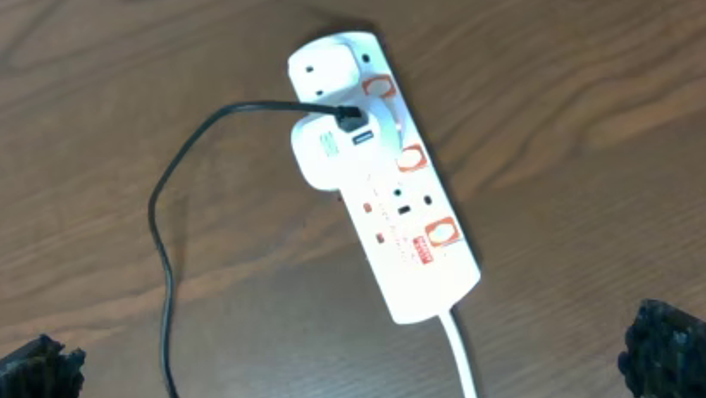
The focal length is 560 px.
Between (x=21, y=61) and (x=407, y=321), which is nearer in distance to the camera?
(x=407, y=321)

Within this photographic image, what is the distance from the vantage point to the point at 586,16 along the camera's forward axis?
0.403 m

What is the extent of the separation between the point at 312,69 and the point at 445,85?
3.90 inches

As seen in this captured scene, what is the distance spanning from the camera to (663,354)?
83mm

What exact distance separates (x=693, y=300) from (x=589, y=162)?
0.110m

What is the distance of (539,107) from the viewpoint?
403 mm

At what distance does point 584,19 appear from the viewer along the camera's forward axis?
15.87 inches

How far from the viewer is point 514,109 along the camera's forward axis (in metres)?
0.405

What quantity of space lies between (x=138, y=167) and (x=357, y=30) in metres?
0.204

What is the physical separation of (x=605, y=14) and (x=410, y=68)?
14.3 centimetres

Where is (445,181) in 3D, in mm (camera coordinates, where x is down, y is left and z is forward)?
(-13, -66, 407)

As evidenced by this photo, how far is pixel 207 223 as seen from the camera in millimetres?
428

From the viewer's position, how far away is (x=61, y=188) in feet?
1.461

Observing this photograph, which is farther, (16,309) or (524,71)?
(16,309)

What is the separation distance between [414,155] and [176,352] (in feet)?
0.757

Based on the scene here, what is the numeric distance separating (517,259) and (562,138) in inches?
3.57

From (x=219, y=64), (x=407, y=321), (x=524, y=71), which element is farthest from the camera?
(x=219, y=64)

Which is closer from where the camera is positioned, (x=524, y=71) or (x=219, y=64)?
(x=524, y=71)

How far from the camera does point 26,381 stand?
0.083 meters

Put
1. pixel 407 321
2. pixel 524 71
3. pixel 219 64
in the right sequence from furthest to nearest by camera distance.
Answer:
pixel 219 64, pixel 524 71, pixel 407 321

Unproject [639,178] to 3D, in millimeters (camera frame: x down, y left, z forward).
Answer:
(-15, -196, 390)

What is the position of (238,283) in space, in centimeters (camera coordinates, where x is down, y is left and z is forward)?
(6.3, 8.6, 42.1)

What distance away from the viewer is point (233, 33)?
1.430ft
